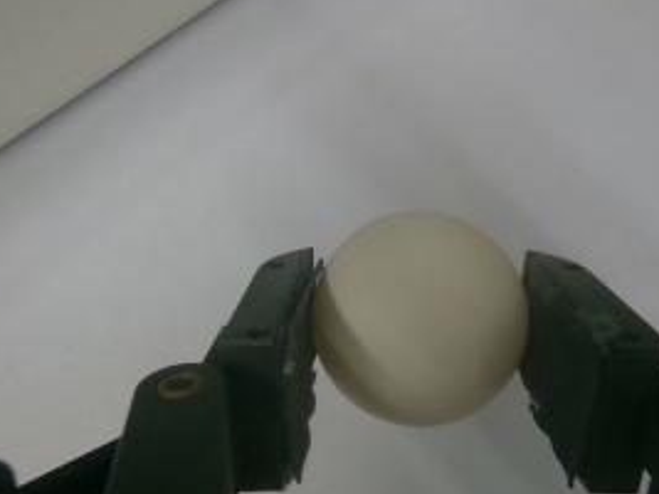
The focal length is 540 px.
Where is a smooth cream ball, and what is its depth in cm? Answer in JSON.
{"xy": [420, 312], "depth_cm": 9.1}
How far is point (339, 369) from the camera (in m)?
0.095
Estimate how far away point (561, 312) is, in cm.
8.3
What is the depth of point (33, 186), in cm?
22.6
